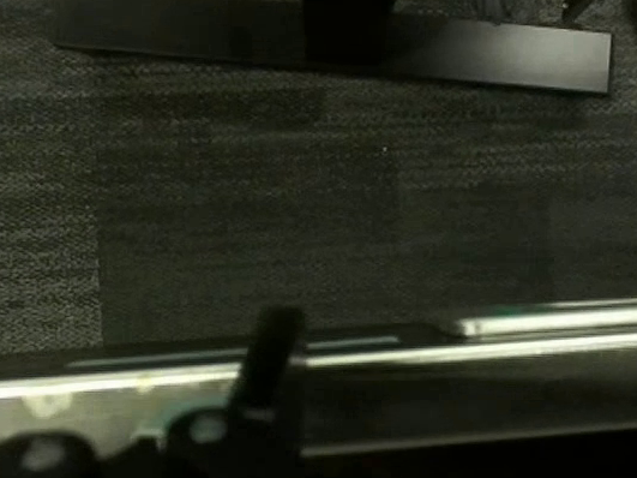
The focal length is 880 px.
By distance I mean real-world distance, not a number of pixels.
- How far is pixel column 248, row 30 located from pixel column 409, row 186?
- 27.0 centimetres.
- Pixel column 335, row 87 is how far from the camera?
- 112.6 centimetres.
- How long would a straight line from pixel column 390, row 95 to pixel column 335, row 87 be?
- 7.0 centimetres.
- I want to know how far pixel column 485, row 58 is from the camera.
- 107.7 centimetres.
- What's the length of the vector from pixel column 180, row 315 to pixel column 533, row 246?
- 45.3 centimetres.
- Tell me how far into the scene pixel column 180, row 315 sits, measured from the camera.
- 110.2 centimetres.
- How far is pixel column 390, row 95 from me, looking through this camera?
- 112.6 centimetres.
